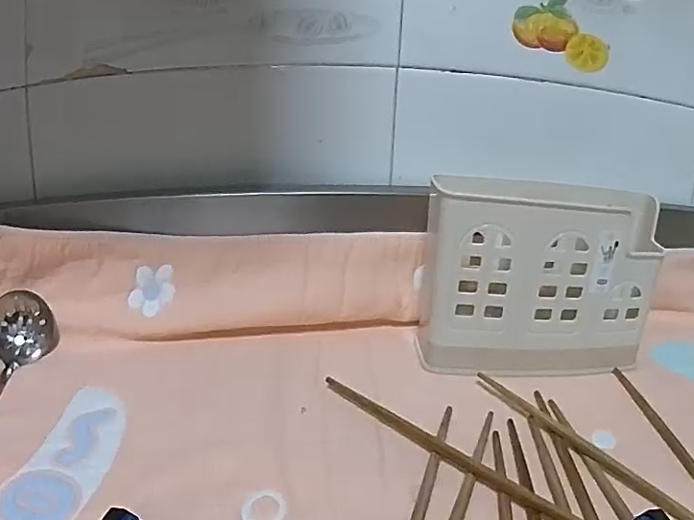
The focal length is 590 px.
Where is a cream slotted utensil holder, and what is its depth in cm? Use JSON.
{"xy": [542, 276], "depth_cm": 42.8}
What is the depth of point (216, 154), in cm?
47.9
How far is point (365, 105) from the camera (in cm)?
47.9
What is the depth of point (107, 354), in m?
0.454
